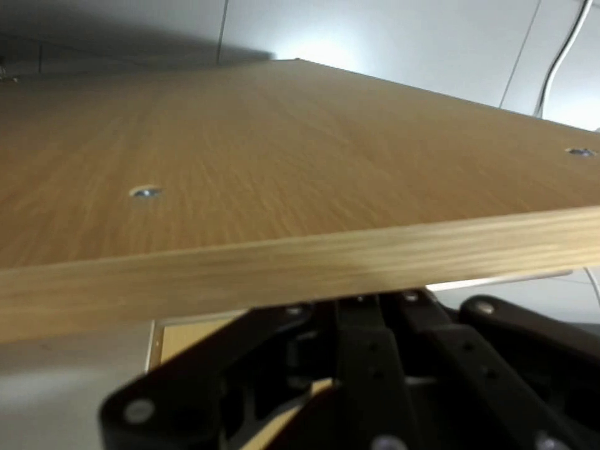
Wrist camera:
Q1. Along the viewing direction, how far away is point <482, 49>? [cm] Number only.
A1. 89.8

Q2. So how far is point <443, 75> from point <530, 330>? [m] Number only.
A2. 0.877

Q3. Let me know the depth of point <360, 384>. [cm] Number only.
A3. 8.7

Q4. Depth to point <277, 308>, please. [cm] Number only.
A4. 11.9

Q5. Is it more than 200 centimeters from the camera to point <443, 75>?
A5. No

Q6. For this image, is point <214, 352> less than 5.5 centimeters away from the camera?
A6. No

